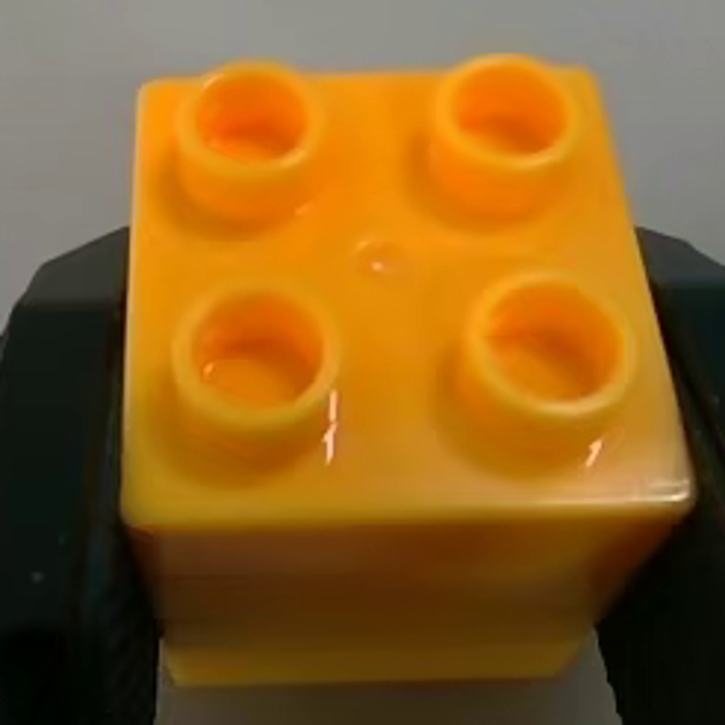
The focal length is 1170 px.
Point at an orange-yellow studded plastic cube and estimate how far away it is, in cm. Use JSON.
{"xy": [408, 467], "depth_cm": 6.6}
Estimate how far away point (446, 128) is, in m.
0.07
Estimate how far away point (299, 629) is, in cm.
7.8
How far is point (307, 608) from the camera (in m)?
0.07
